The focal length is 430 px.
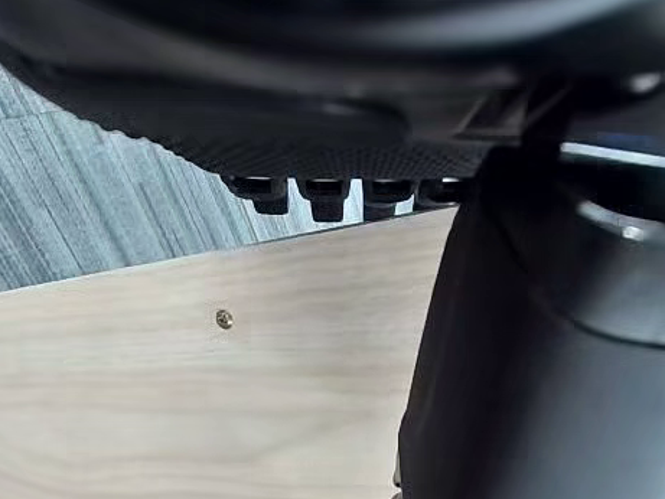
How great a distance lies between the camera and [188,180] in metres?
1.043

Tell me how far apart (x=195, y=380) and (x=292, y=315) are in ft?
0.224

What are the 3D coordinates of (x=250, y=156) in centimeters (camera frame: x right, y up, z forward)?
(-1.3, 1.4, 6.9)

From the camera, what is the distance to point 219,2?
3.8cm

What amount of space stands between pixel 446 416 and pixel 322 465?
0.175 meters

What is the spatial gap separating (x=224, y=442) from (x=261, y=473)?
25mm

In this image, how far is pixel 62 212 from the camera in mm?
866

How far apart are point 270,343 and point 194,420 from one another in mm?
66

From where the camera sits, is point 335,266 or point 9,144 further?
point 9,144

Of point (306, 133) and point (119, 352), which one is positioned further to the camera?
point (119, 352)

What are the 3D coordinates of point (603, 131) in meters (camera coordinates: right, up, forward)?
(0.028, 0.012, 0.043)

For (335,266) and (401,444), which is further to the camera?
(335,266)

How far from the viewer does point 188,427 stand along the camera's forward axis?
0.746 feet

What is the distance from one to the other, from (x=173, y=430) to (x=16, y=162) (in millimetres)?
818

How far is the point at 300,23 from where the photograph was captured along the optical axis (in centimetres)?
4.0

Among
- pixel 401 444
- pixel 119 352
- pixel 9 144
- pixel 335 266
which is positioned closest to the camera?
pixel 401 444

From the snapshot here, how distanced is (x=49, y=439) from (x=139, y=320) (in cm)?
10.6

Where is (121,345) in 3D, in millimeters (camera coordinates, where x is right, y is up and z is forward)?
(-112, -52, 235)

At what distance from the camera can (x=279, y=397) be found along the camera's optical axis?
20.4 centimetres

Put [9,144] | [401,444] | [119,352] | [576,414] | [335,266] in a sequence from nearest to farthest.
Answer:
1. [576,414]
2. [401,444]
3. [335,266]
4. [119,352]
5. [9,144]

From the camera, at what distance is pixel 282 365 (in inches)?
7.91

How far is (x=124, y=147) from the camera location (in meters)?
0.900

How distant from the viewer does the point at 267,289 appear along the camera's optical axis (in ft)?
0.651
